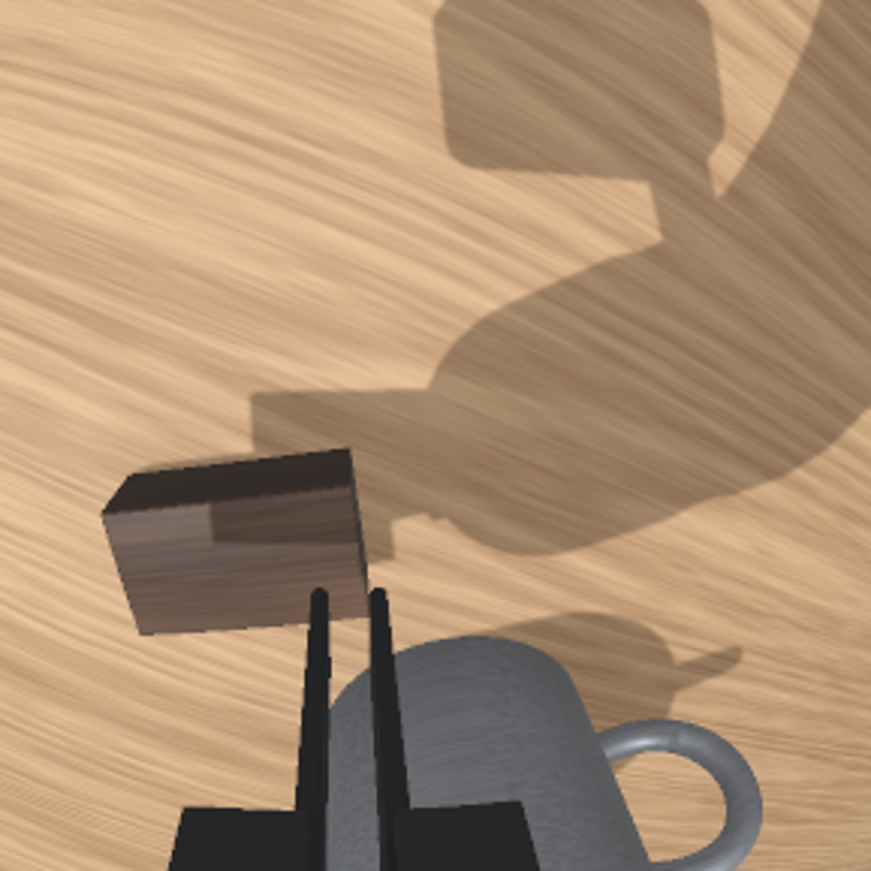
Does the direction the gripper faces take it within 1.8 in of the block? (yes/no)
Yes.
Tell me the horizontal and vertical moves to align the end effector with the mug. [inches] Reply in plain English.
1.7 in to the right and 1.7 in down to line up with the mug.
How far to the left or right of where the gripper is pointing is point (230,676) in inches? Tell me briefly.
Maybe 1.3 in to the left.
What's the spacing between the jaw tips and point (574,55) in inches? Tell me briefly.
About 5.1 in.
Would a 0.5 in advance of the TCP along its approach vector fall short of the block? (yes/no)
Yes.
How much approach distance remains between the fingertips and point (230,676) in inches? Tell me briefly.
2.0 in in the pointing direction.
